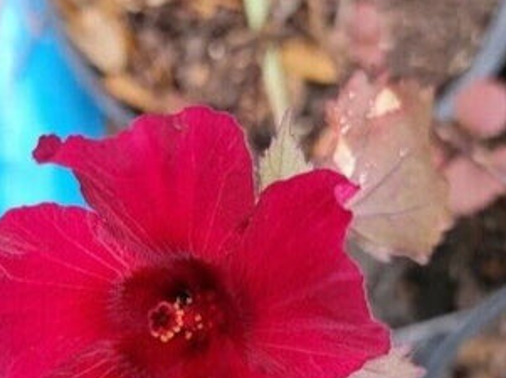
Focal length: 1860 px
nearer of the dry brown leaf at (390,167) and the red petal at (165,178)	the red petal
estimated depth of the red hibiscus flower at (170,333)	16.2 inches
